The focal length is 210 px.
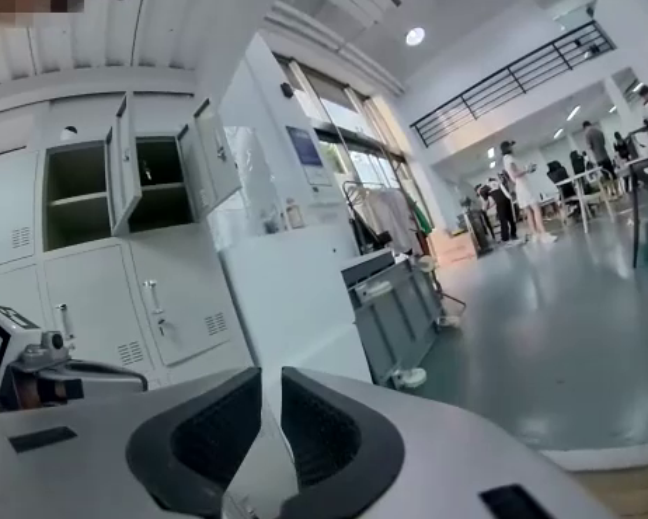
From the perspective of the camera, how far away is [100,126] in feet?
2.35

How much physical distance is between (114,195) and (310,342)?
3.042 feet

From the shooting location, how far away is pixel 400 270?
1598 millimetres

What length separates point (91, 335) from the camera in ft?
1.18

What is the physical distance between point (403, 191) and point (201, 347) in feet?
8.53

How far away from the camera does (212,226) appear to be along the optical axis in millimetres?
756

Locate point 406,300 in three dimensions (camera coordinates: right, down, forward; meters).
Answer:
(0.589, 0.289, 1.505)

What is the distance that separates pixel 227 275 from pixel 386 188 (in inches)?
89.06

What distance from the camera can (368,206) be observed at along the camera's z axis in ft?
7.79

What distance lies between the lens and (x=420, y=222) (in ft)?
8.11

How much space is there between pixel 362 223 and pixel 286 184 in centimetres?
86.9

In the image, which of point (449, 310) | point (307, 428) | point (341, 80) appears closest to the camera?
point (307, 428)

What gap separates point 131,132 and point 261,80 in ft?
6.94

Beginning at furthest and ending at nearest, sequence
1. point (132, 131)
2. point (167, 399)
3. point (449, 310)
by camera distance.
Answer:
point (449, 310) → point (132, 131) → point (167, 399)

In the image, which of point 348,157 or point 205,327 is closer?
point 205,327

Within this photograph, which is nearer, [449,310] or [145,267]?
[145,267]

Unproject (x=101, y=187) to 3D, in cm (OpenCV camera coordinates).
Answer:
(-98.0, -34.6, 60.0)

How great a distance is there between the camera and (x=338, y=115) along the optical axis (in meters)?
3.39

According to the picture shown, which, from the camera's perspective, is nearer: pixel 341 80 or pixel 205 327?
pixel 205 327

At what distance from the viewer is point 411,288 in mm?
1615

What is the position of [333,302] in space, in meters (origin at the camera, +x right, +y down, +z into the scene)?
(0.045, 0.198, 0.983)

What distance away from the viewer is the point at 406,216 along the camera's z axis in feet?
7.92

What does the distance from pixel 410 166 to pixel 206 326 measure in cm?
539.8
